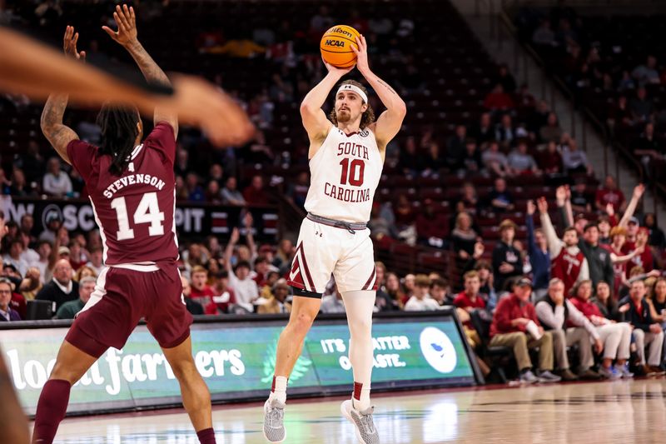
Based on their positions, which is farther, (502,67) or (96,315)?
(502,67)

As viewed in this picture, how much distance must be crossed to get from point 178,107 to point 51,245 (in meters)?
12.3

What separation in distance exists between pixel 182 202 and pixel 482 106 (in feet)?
32.9

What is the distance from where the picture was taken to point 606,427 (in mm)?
7992

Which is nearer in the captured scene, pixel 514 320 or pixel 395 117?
pixel 395 117

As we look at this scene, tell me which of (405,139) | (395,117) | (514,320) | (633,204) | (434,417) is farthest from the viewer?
(405,139)

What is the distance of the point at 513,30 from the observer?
96.5 feet

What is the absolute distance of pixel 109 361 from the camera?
10859mm

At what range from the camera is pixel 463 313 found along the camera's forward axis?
14578mm

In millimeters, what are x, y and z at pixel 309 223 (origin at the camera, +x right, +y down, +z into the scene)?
(-166, 12, 7449)

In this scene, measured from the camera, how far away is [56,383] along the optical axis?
5496 mm

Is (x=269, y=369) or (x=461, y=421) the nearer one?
(x=461, y=421)

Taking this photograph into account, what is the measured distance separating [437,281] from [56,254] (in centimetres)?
532

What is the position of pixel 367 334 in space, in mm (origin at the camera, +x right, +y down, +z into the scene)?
(239, 779, 7379)

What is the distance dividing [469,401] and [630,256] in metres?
7.00

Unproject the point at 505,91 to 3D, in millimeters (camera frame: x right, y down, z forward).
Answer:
(4303, -3255, 26531)

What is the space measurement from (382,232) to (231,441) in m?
12.0

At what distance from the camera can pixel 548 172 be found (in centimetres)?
2320

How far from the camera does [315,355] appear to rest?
12469mm

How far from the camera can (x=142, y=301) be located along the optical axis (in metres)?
5.54

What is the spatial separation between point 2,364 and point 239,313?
964cm

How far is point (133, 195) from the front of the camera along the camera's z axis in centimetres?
567

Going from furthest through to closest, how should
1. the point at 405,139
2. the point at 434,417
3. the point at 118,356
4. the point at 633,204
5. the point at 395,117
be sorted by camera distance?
1. the point at 405,139
2. the point at 633,204
3. the point at 118,356
4. the point at 434,417
5. the point at 395,117
